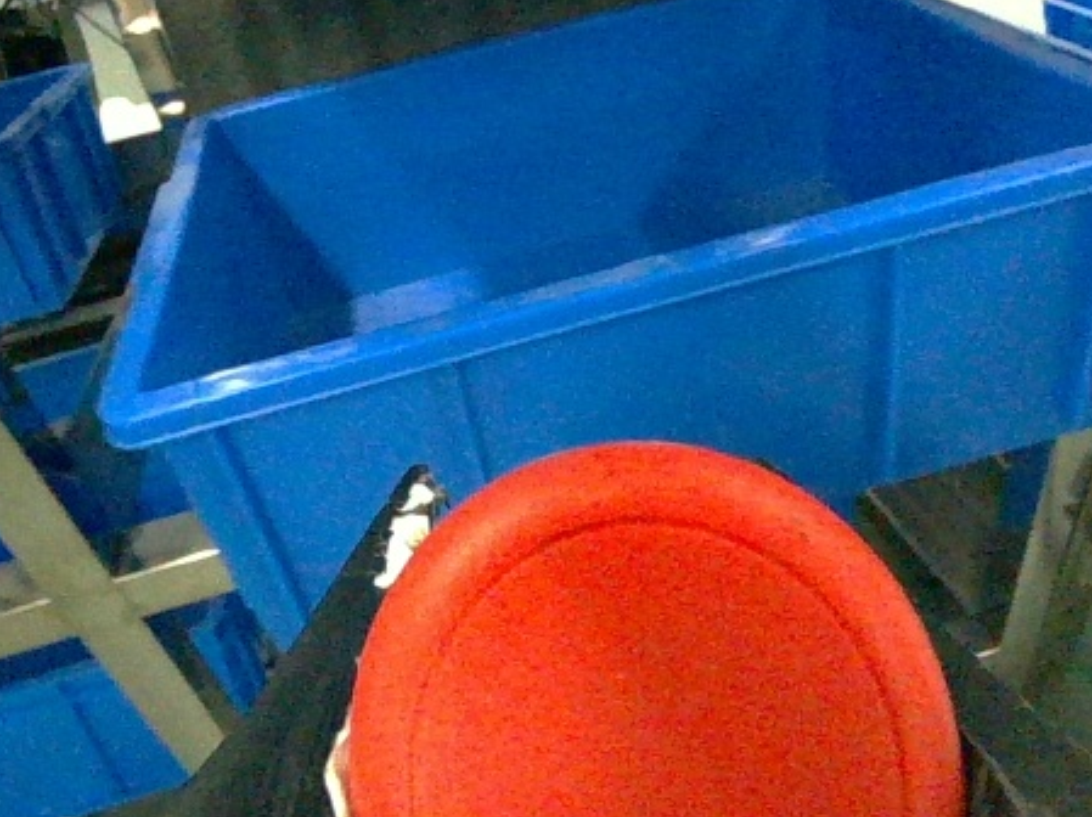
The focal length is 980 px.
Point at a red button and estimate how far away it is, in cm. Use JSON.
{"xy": [650, 652], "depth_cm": 6.4}
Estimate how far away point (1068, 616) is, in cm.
90.2
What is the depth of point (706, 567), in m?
0.065
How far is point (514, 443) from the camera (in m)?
0.408
